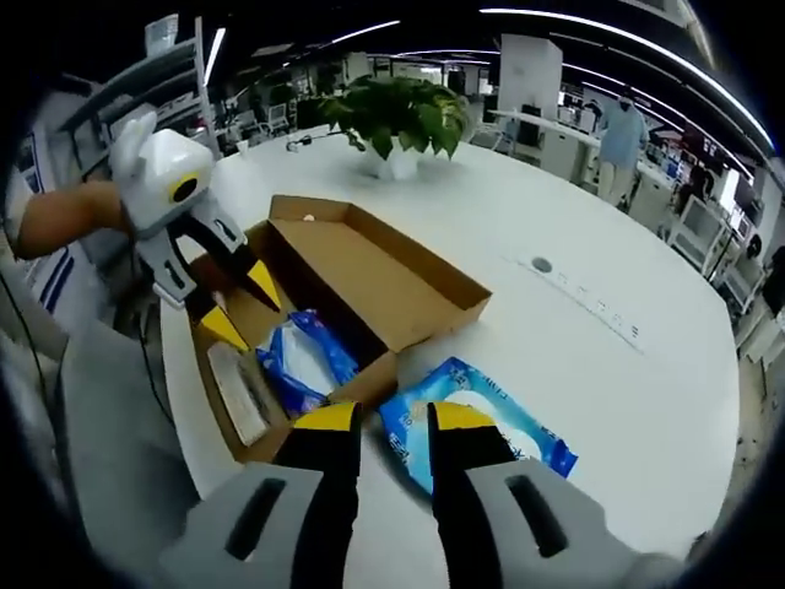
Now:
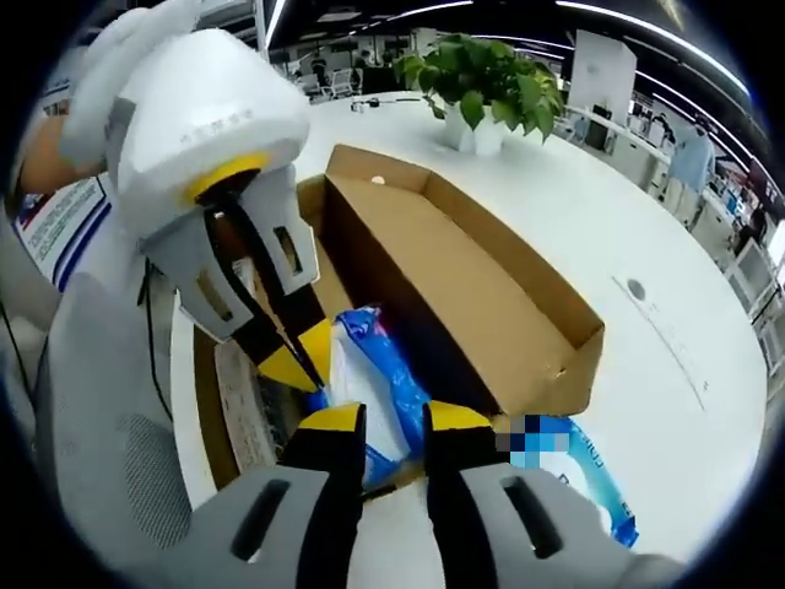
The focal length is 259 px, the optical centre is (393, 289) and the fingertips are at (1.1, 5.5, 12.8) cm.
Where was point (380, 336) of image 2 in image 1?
[319, 327]
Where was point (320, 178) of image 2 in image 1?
[264, 223]
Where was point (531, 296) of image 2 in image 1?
[429, 282]
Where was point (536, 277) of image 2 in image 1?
[431, 269]
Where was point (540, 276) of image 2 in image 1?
[434, 268]
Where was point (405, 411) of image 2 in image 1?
[336, 366]
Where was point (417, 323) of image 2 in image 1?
[336, 309]
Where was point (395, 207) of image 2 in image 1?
[323, 237]
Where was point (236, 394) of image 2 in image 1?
[227, 379]
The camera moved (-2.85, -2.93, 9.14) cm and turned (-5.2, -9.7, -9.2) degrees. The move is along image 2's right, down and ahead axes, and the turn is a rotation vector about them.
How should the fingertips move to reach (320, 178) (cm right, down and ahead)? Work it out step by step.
Same point in image 1: (264, 223)
Lens distortion: too large to triangulate
Depth by eye ≈ 26.9 cm
Right of the camera ≈ -8.4 cm
Down from the camera ≈ -12.7 cm
From the fingertips = (right, down, depth) - fingertips = (-8.4, -12.7, 26.9) - (1.1, 5.5, 12.8) = (-9.5, -18.2, 14.1) cm
Between the fingers? no
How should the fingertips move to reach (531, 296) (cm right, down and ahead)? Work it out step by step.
Same point in image 1: (429, 282)
Lens distortion: too large to triangulate
Depth by eye ≈ 23.7 cm
Right of the camera ≈ 14.0 cm
Down from the camera ≈ 0.7 cm
From the fingertips = (right, down, depth) - fingertips = (14.0, 0.7, 23.7) - (1.1, 5.5, 12.8) = (12.9, -4.8, 10.9) cm
Between the fingers? no
